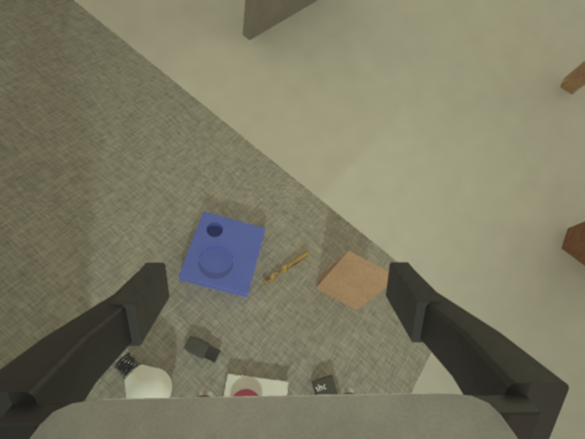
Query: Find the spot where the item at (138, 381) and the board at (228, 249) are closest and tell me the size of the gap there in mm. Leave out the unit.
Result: 77
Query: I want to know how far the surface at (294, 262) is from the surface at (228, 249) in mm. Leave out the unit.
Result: 76
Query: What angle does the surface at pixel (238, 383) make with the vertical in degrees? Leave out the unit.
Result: 90
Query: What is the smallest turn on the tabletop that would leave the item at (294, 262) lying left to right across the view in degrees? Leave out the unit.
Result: 38
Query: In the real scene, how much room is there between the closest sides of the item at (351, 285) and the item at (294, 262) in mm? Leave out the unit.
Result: 27
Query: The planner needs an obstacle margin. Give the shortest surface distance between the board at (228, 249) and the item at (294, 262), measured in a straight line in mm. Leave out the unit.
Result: 12
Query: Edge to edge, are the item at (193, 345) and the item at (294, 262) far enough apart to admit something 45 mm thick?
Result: Yes.
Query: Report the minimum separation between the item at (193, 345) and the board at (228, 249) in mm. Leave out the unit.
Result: 50
